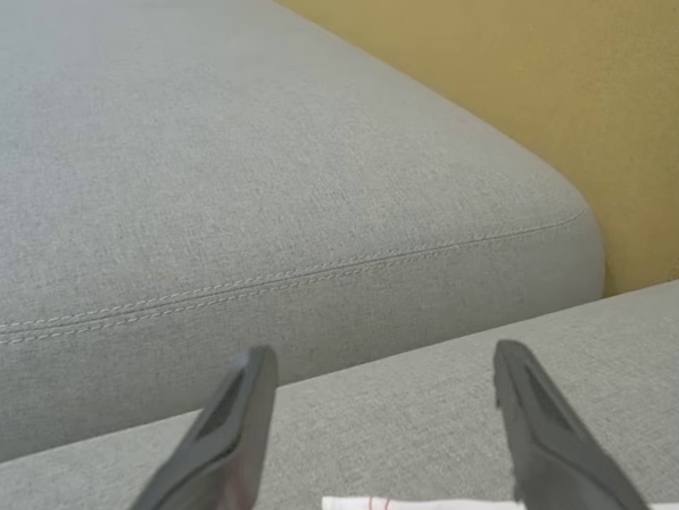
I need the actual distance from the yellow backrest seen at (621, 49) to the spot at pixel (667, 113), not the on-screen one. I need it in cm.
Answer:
7.7 centimetres
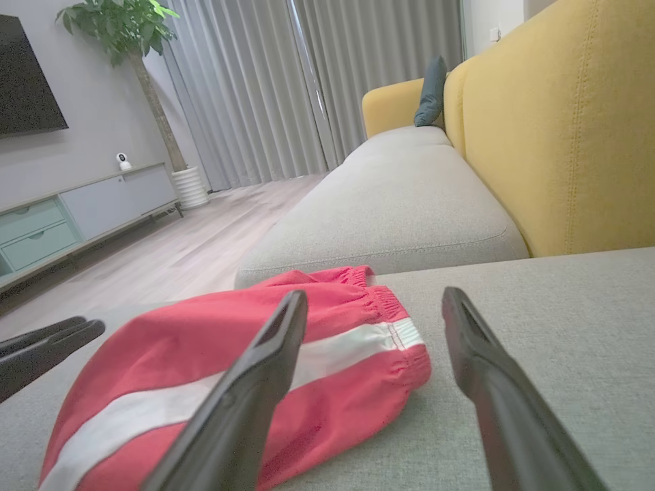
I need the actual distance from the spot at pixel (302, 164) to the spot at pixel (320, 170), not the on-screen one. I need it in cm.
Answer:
21.2 centimetres
